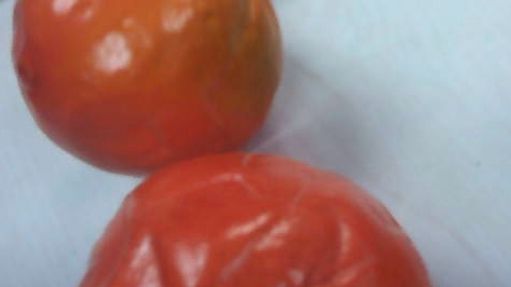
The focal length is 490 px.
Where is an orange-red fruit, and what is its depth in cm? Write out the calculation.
Pixel: (147, 49)
Opposite edges: (18, 75), (273, 11)
Size in pixels = sqrt((273 - 18)^2 + (75 - 11)^2) = 263 px
True size ≈ 6.9 cm
Depth = focal length * true size / size in pixels = 490 * 6.9 / 263 = 12.9 cm
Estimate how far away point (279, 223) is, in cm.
8.0
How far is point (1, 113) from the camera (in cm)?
21.1
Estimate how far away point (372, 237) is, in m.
0.083
